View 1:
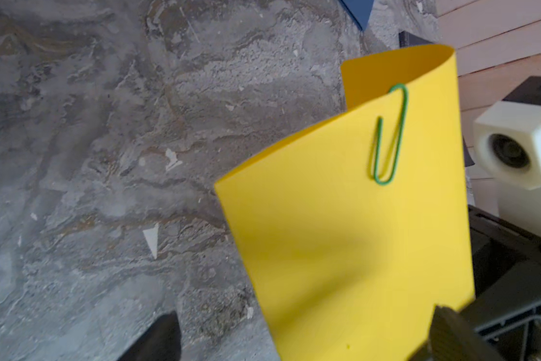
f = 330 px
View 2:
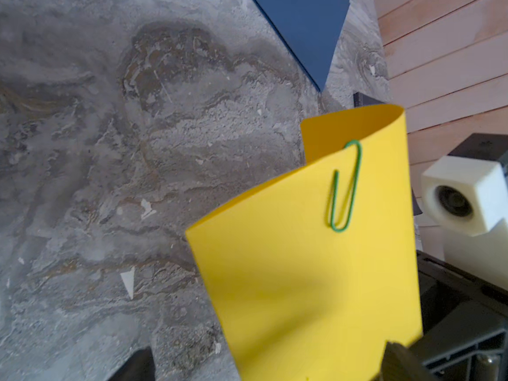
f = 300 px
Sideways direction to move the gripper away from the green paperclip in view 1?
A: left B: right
A
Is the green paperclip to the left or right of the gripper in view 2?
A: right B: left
A
